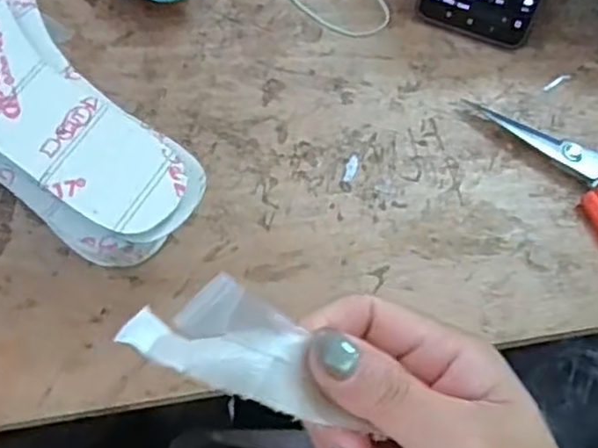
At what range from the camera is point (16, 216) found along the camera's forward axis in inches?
15.71

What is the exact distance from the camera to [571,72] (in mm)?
472

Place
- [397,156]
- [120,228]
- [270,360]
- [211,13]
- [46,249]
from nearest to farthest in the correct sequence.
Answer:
[270,360] < [120,228] < [46,249] < [397,156] < [211,13]

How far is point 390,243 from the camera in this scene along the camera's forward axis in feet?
1.333

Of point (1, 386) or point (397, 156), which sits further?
point (397, 156)

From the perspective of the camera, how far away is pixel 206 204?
41.0 cm

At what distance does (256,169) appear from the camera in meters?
0.423

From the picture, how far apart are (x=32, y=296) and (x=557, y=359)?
874 mm

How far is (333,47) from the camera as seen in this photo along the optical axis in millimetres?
470

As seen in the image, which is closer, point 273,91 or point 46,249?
point 46,249

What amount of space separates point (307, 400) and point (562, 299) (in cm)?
22.1

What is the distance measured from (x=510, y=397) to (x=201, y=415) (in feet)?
1.409

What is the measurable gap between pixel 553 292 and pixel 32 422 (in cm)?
28.8

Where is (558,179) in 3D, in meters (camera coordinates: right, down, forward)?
(0.160, -0.027, 0.433)

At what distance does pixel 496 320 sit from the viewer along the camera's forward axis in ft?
1.262

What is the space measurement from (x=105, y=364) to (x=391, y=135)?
0.219m

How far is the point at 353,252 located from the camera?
0.402 meters

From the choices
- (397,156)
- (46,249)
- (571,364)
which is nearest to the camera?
(46,249)

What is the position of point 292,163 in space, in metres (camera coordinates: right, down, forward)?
(-0.004, -0.037, 0.427)

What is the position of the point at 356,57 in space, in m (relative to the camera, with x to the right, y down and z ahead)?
(0.038, -0.111, 0.468)

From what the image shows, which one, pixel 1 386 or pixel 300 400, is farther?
pixel 1 386

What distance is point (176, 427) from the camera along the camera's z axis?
60.3cm

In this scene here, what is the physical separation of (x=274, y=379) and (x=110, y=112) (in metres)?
0.185
